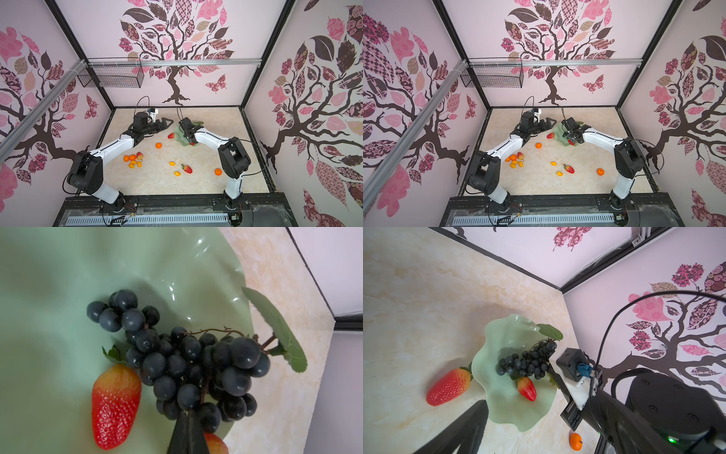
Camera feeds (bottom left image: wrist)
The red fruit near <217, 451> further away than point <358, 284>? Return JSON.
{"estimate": false}
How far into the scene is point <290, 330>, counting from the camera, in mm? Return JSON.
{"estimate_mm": 117}
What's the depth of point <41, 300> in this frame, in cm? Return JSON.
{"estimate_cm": 11.9}
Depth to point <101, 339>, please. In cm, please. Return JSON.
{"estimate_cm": 15.3}
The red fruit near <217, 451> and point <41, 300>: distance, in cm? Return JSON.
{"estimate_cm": 15.8}
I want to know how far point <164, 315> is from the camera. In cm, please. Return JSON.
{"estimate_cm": 17.8}
